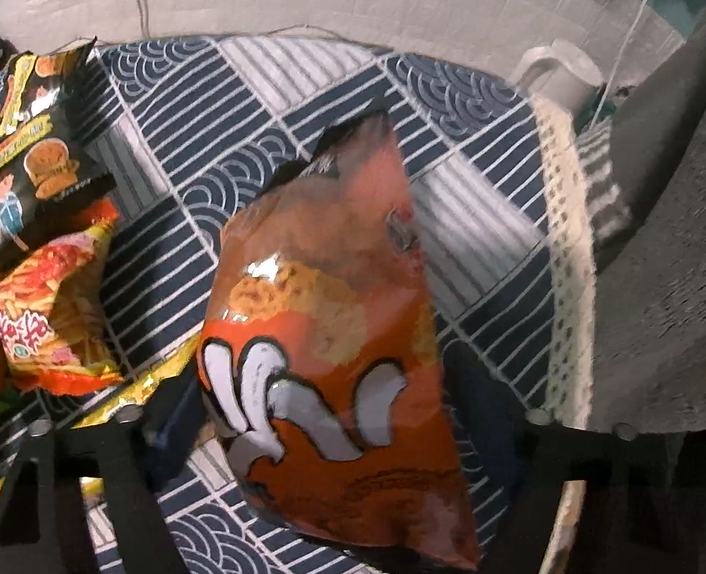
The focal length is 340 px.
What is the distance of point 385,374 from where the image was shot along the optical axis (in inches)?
3.23

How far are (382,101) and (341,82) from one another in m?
0.027

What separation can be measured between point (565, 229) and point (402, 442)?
151 millimetres

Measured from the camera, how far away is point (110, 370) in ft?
0.390

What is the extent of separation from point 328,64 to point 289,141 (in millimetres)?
59

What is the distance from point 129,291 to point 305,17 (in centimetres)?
69.6

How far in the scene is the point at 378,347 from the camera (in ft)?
0.273

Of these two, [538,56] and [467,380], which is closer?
[467,380]

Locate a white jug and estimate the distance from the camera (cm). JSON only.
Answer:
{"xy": [560, 74], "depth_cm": 42.5}

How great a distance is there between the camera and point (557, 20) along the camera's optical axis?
16.94 inches

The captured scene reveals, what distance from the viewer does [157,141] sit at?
0.540 feet

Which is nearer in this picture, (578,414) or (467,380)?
(467,380)

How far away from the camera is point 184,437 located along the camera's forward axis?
0.080 m

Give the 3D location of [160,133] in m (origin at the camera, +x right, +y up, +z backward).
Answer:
(-0.116, 0.090, -0.165)

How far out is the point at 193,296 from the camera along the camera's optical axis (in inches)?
6.20

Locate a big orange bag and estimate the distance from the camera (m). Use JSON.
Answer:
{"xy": [326, 321], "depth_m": 0.085}

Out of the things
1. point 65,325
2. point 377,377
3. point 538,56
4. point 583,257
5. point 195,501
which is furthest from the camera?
point 538,56

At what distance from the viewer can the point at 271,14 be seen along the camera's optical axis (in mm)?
537

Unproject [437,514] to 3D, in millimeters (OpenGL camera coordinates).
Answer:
(23, -61, -74)
